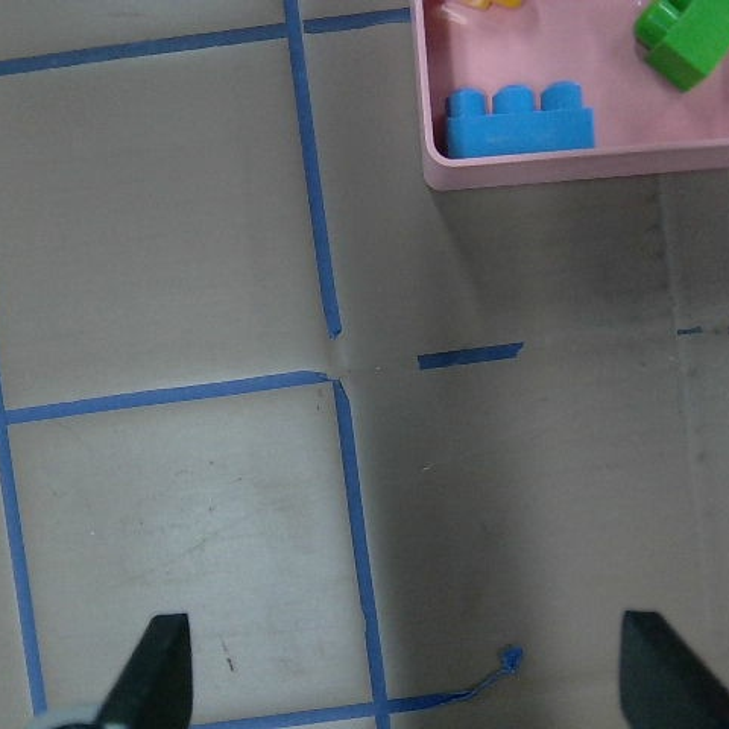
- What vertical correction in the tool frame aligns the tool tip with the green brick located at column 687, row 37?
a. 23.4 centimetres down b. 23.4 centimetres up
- b. 23.4 centimetres up
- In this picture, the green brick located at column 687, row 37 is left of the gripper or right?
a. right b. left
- a. right
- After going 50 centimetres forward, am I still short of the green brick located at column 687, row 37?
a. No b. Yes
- a. No
